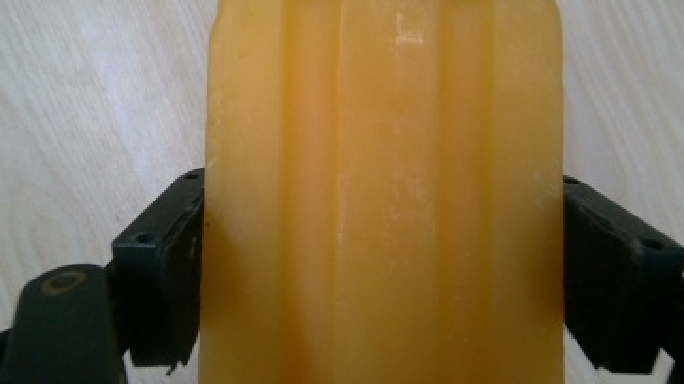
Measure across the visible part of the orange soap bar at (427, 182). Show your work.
Real size ≈ 6.5 cm
Edges: (204, 182), (562, 182)
Size in the image = 562 - 204 = 358 px
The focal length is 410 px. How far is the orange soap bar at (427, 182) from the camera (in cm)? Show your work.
Depth = focal length · real size / size in the image = 410 · 6.5 / 358 = 7.4 cm
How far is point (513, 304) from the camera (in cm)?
7.2
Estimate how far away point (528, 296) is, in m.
0.073
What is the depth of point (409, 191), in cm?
7.1
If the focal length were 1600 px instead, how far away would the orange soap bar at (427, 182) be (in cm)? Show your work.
Depth = focal length · real size / size in the image = 1600 · 6.5 / 358 = 29.1 cm
